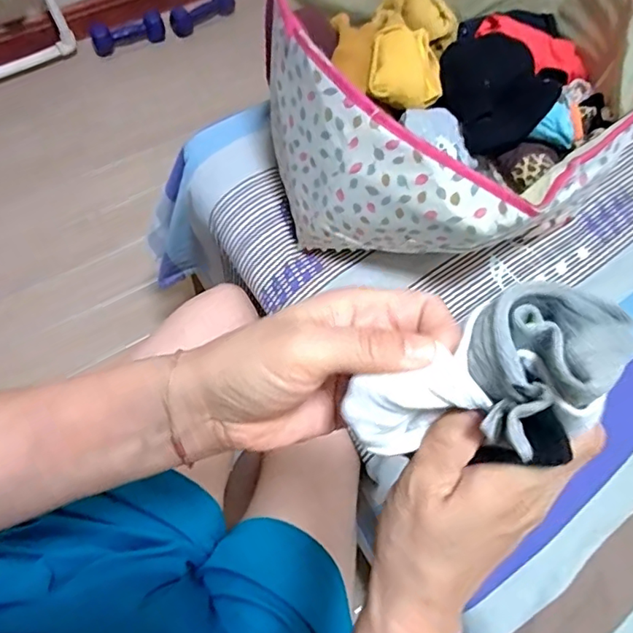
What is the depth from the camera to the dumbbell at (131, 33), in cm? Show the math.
Opposite edges: (92, 42), (164, 23)
Actual size parallel to the image plane ~ 21.1 cm
Size in pixels = sqrt((164 - 92)**2 + (42 - 23)**2) = 74 px
Focal length ~ 540 px
Depth = focal length * actual size / size in pixels = 540 * 21.1 / 74 = 154.0 cm
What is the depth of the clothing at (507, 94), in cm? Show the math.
Opposite edges: (500, 33), (500, 153)
Actual size parallel to the image plane ~ 13.0 cm
Size in pixels = 153 - 33 = 120 px
Depth = focal length * actual size / size in pixels = 540 * 13.0 / 120 = 58.5 cm
